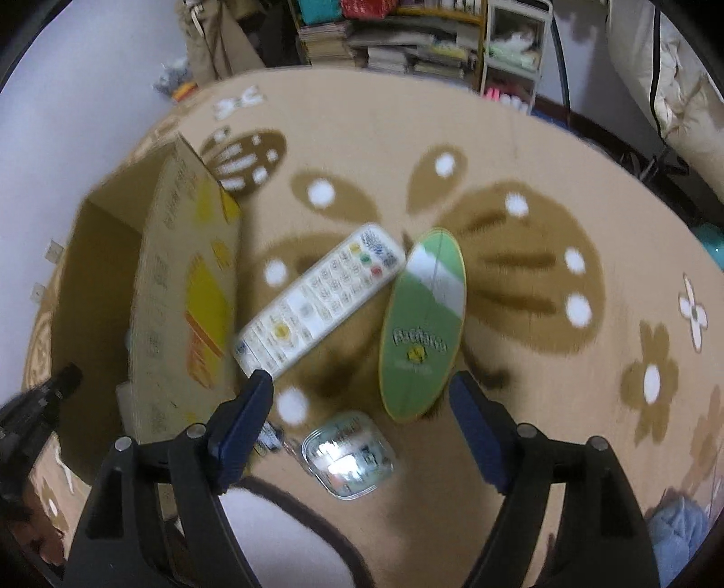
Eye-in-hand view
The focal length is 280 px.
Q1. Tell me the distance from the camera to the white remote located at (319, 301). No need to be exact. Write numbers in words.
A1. Nineteen centimetres.

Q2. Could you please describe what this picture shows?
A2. A black gripper is held above a beige surface with a brown and white floral pattern, on which lie a remote, an oval item, a small shiny tag-like object and a cardboard box, with shelves and stacked papers in the background.

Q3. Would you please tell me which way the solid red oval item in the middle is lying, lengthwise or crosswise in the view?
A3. It's green and white, lying roughly lengthwise.

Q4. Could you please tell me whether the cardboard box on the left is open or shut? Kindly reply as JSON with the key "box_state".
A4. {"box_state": "open"}

